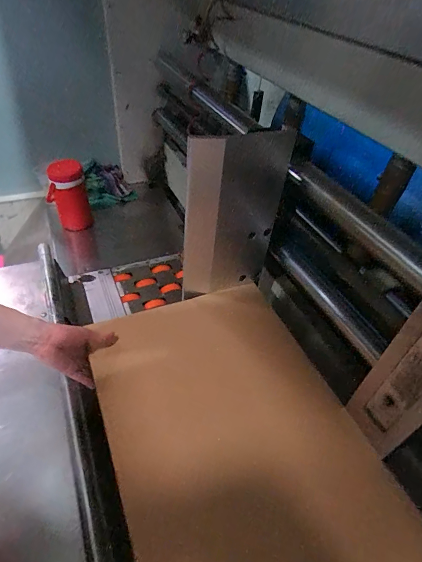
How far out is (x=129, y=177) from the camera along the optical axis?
1654mm

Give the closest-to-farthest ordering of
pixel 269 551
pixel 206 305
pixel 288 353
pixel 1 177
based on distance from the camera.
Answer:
1. pixel 269 551
2. pixel 288 353
3. pixel 206 305
4. pixel 1 177

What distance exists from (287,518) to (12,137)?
5.003 feet

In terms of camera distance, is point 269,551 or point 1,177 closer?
point 269,551

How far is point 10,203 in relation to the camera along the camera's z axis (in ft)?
4.874

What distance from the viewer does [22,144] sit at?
4.512 ft

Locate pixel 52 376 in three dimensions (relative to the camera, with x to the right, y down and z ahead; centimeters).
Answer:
(-33.5, 20.2, 74.6)

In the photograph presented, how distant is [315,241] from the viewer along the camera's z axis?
767 mm

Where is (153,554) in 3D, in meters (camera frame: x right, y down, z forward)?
(-0.087, 0.416, 0.534)

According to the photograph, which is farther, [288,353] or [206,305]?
[206,305]

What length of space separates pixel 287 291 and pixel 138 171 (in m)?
1.065

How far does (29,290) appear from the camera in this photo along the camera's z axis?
3.123 feet

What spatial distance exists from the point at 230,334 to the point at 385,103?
0.618 meters

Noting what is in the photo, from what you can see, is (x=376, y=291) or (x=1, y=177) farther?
(x=1, y=177)

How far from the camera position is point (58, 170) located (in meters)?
1.247

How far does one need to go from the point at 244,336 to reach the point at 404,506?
1.296 ft

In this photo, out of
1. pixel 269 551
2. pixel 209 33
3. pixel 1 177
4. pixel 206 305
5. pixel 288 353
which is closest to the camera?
pixel 269 551

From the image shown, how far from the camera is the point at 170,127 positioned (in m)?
1.439

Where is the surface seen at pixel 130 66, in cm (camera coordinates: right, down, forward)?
(-31.6, -84.3, 138.3)

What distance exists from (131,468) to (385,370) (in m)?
0.460

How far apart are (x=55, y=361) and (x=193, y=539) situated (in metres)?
0.372

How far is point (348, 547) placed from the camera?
53.3 cm

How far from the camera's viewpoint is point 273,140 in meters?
0.803
